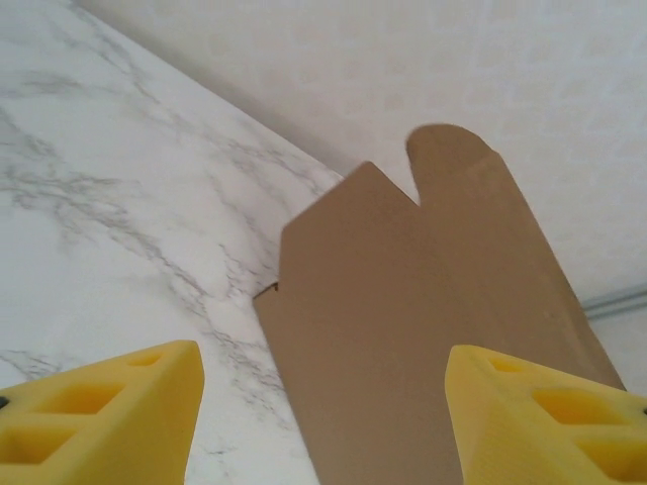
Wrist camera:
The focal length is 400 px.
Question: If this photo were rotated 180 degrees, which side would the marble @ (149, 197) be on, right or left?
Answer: Right.

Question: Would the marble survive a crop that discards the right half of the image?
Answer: Yes.

